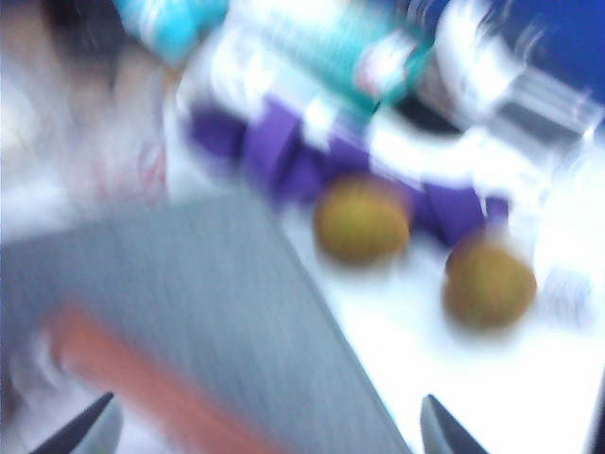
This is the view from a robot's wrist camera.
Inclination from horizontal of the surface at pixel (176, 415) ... 2 degrees
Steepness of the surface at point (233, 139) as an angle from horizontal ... 47 degrees
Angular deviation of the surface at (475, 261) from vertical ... 42 degrees
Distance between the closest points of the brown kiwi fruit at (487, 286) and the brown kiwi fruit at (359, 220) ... 3.6 cm
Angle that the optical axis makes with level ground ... 48 degrees
